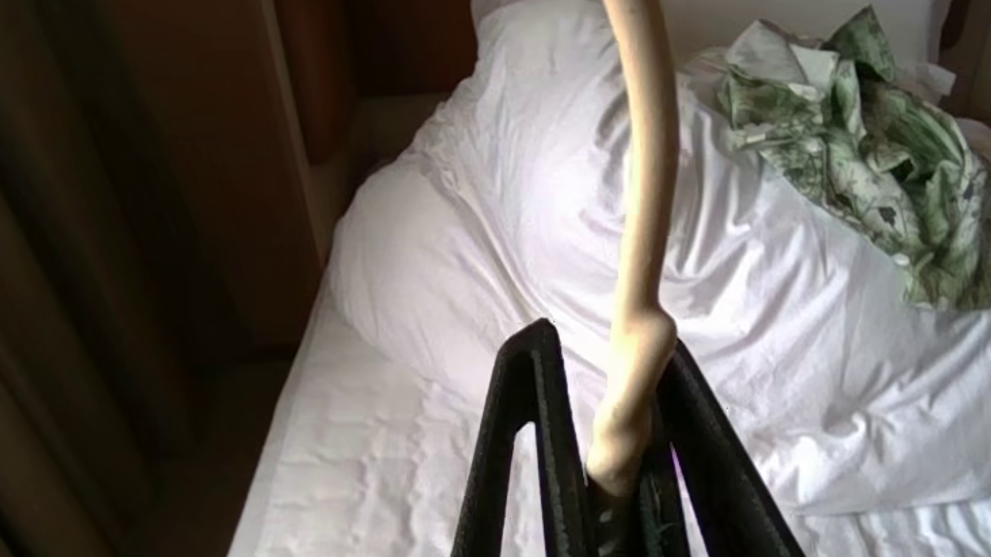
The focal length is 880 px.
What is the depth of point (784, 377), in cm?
93.2
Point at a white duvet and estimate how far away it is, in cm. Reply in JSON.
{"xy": [904, 405], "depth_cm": 92.5}
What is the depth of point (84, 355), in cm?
175.3
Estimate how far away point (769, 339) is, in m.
0.930
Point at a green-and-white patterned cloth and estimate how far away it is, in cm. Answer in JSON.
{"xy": [868, 148], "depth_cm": 90.8}
